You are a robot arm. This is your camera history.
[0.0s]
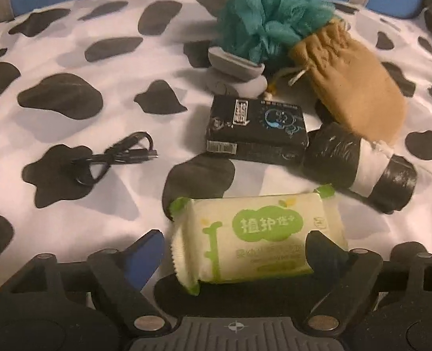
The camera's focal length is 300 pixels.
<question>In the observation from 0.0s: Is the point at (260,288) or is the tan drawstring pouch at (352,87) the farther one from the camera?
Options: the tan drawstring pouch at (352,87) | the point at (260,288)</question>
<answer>the tan drawstring pouch at (352,87)</answer>
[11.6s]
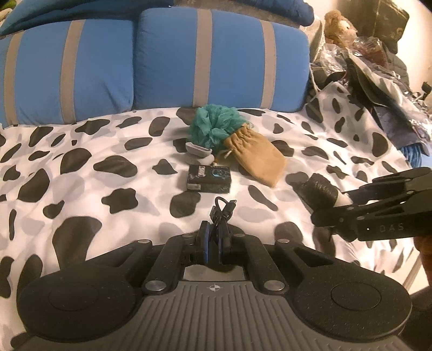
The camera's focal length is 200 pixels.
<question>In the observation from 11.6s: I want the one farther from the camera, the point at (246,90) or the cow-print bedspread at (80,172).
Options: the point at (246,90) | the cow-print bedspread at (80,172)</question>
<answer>the point at (246,90)</answer>
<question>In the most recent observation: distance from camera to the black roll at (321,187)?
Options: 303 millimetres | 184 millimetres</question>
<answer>184 millimetres</answer>
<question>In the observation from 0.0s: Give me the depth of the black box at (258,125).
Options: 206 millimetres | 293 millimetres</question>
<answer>206 millimetres</answer>
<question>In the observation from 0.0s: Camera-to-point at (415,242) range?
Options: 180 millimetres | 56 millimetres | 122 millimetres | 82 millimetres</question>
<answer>180 millimetres</answer>
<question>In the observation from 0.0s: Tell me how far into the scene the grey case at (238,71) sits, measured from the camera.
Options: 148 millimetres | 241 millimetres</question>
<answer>241 millimetres</answer>
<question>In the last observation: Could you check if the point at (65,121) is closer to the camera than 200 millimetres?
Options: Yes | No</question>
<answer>No</answer>
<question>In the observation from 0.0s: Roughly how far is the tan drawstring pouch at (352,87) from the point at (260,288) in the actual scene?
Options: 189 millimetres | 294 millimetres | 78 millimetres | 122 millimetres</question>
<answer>189 millimetres</answer>
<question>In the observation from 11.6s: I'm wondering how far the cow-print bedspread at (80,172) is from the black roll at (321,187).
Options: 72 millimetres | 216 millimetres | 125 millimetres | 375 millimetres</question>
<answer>375 millimetres</answer>
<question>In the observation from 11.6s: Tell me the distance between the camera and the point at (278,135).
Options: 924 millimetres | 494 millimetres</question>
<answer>494 millimetres</answer>
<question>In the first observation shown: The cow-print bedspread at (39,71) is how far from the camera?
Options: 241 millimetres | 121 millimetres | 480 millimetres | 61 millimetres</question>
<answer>241 millimetres</answer>
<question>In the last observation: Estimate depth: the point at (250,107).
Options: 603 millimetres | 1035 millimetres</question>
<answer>603 millimetres</answer>
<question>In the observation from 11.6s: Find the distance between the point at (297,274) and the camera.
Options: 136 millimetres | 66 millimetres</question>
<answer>66 millimetres</answer>
